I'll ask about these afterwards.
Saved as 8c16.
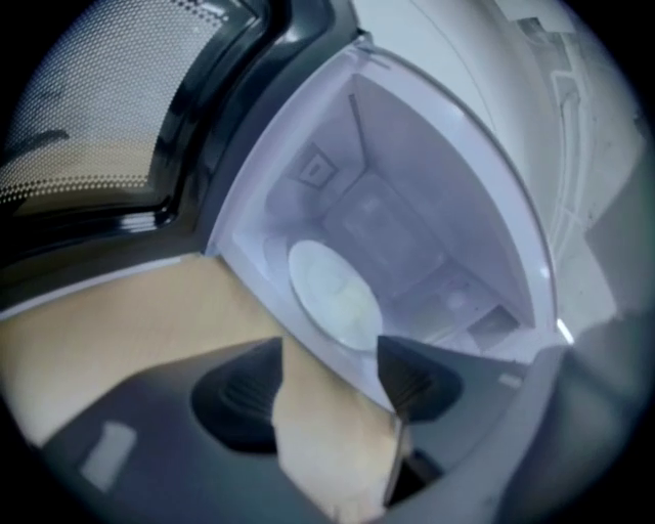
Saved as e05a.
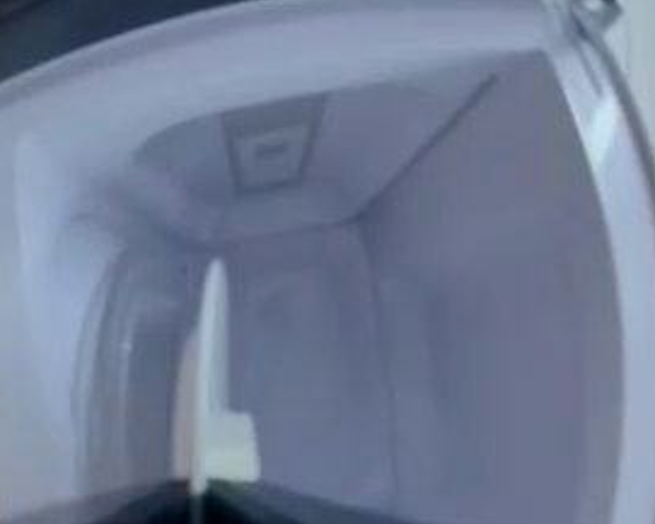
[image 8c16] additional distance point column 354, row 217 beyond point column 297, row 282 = 193 mm
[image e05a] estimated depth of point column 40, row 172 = 94 mm
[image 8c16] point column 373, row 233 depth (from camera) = 337 mm
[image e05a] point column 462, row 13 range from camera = 106 mm
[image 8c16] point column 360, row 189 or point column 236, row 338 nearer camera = Point column 236, row 338
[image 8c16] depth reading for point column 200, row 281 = 126 mm
